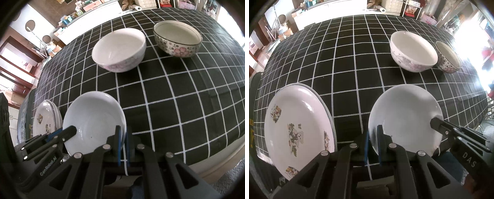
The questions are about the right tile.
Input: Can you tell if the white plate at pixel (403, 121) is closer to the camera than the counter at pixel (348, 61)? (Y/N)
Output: Y
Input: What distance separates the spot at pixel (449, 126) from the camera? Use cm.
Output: About 9.2 cm from the camera.
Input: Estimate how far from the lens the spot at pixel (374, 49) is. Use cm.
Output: Roughly 21.3 cm.
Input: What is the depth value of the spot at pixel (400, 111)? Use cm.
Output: Its depth is about 14.9 cm.
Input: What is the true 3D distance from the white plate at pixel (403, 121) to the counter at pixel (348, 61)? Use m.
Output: Roughly 0.172 m.
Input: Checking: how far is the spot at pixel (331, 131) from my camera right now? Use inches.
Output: I'd say 4.4 in.
